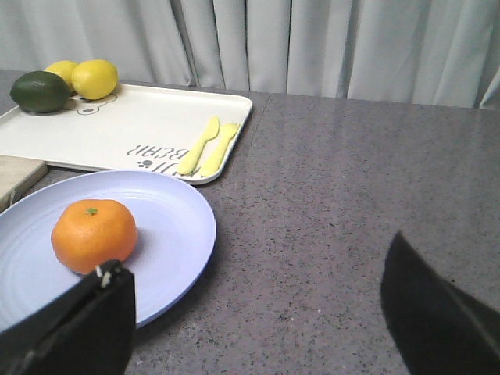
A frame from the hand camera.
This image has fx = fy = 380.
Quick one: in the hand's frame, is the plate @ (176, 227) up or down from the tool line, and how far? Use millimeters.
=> down by 124 mm
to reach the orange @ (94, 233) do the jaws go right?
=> no
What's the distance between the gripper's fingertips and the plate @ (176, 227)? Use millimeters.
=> 310 mm
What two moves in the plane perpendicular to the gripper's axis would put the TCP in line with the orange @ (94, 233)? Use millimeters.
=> left by 137 mm / down by 92 mm
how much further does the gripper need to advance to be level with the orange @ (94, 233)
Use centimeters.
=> 20.0 cm
